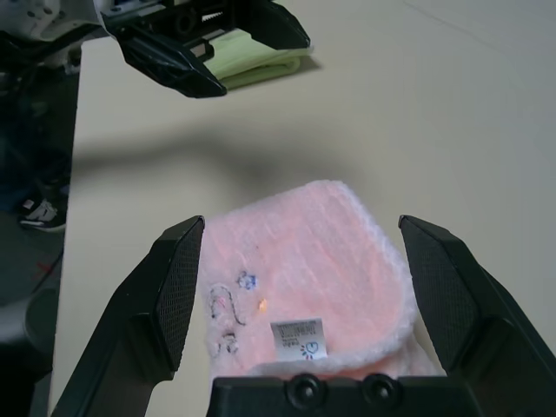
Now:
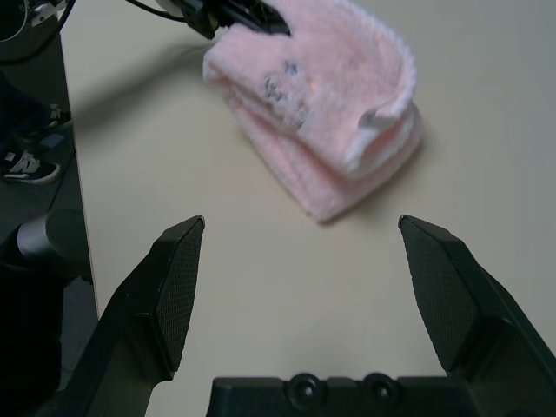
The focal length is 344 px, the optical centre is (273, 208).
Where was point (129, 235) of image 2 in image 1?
hidden
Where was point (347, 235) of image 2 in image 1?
hidden
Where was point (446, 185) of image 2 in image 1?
hidden
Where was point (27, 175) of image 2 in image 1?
[42, 223]
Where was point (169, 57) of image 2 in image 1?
[180, 136]
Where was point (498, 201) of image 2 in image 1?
out of view
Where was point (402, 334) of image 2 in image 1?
out of view
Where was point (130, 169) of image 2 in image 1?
[119, 265]
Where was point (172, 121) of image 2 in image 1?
[173, 209]
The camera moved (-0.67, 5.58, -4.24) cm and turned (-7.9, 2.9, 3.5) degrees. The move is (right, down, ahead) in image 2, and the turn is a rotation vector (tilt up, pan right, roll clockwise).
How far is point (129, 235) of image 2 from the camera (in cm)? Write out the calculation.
Same point in image 1: hidden, so can't triangulate
Depth by eye ≈ 30.1 cm
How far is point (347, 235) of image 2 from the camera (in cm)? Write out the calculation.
Same point in image 1: hidden, so can't triangulate
Depth by eye ≈ 27.9 cm
